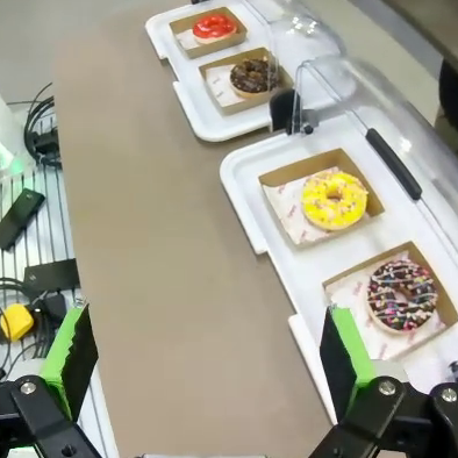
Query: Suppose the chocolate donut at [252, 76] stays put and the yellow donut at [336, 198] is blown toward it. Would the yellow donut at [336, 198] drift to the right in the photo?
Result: no
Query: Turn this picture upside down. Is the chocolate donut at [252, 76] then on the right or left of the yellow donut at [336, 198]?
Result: right
